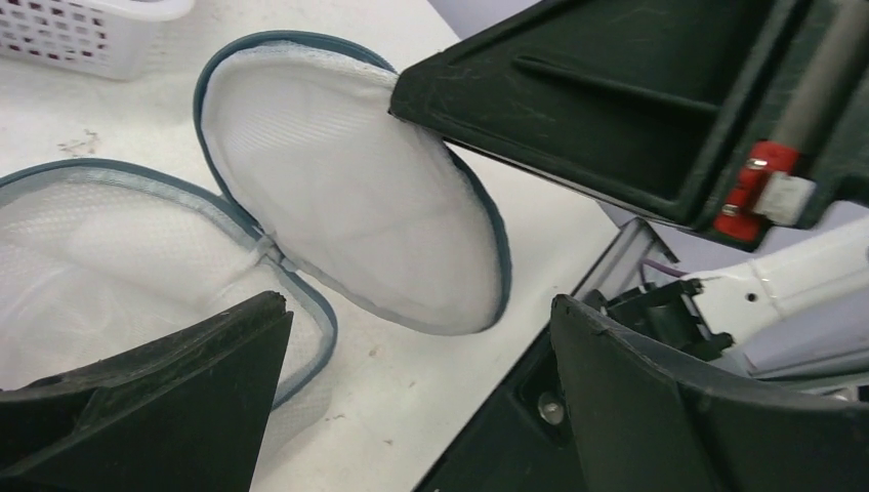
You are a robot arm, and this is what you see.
Operator: How far must the arm move sideways so the gripper is aligned with the white basket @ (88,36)?
Robot: My estimate is 23.3 centimeters to the left.
Operator: What forward advance puts the fingertips level with the white basket?
Robot: Looks like 22.0 centimeters.
